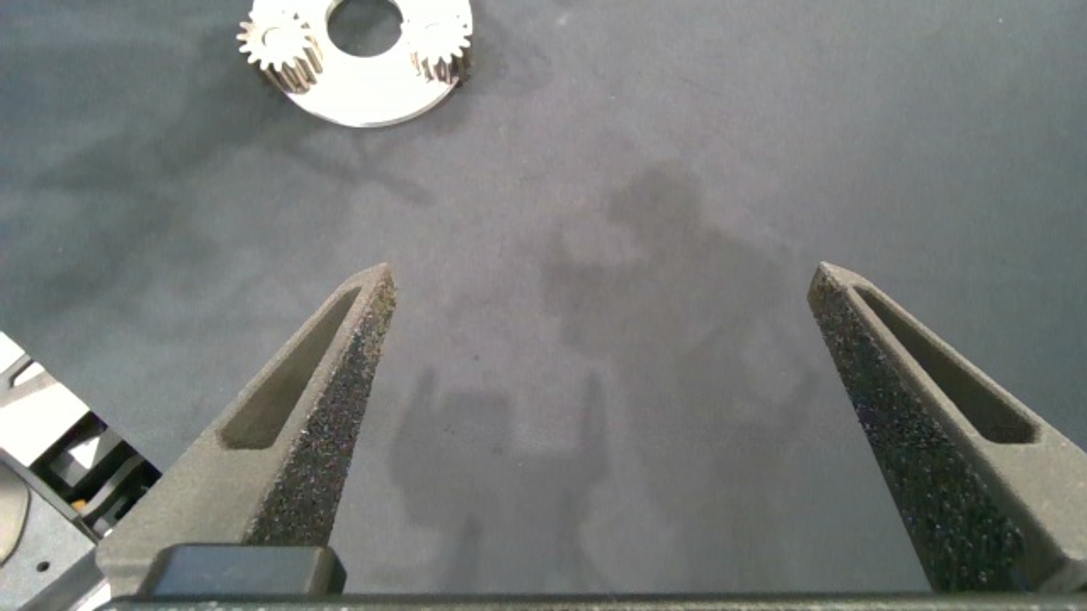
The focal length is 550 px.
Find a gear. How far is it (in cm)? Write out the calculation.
Position in the image: (439, 36)
Endpoints: (410, 48), (471, 48)
Span in pixels = 471 - 410 = 61 px
Physical span ≈ 3.9 cm
Depth = focal length * physical span / span in pixels = 550 * 3.9 / 61 = 35.2 cm
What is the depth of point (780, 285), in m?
0.372
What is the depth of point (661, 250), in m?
0.366
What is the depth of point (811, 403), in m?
0.364
